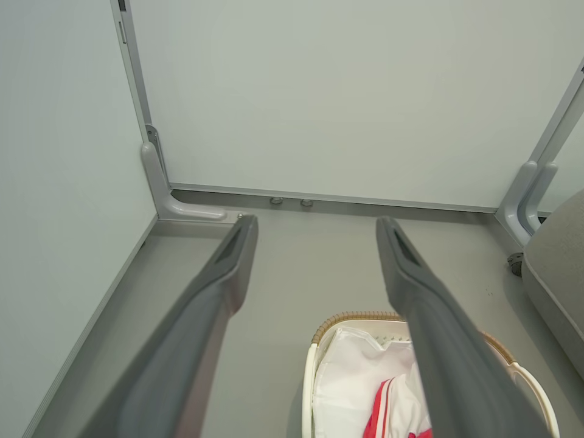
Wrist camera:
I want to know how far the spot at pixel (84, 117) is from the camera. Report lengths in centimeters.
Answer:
The spot at pixel (84, 117) sits about 42.3 cm away.
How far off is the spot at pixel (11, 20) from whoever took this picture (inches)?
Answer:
It's 11.4 in away.
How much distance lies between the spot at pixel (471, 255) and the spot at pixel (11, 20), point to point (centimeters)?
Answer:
Best guess: 96.4 cm.
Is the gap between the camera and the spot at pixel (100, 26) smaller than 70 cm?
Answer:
Yes
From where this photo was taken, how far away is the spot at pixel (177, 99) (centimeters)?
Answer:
The spot at pixel (177, 99) sits about 65.7 cm away.
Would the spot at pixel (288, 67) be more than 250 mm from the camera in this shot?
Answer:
Yes
